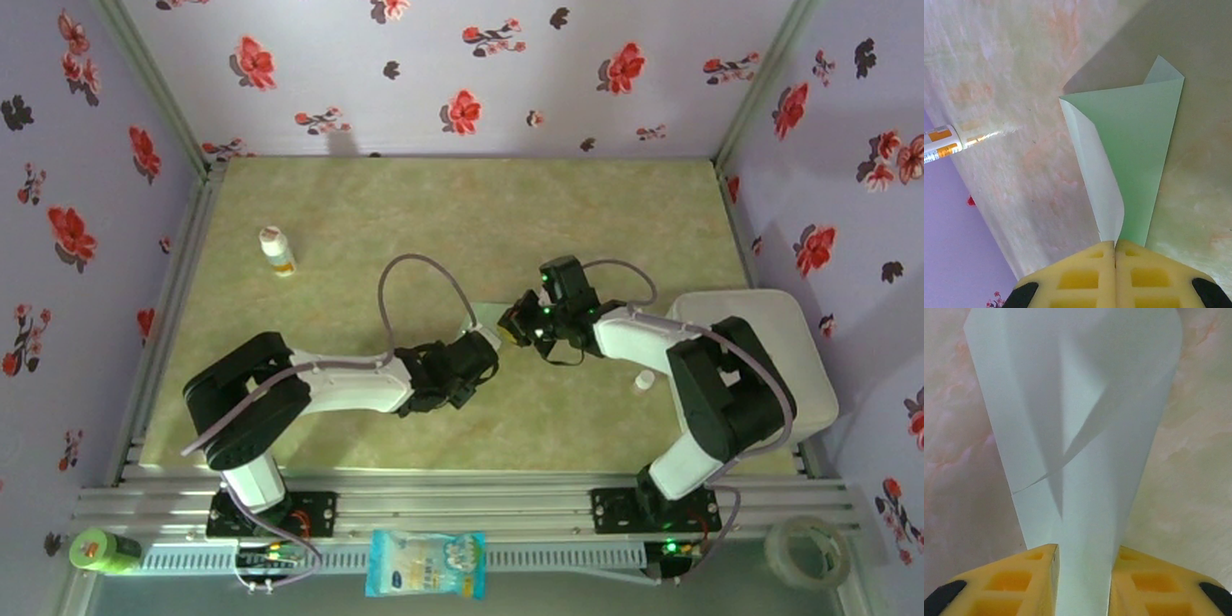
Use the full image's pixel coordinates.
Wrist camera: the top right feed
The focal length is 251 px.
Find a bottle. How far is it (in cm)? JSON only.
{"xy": [932, 146], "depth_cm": 40.7}
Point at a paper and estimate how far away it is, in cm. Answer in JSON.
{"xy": [1140, 147], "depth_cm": 11.4}
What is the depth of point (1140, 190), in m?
0.128
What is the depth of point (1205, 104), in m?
0.094
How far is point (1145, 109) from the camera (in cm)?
10.6
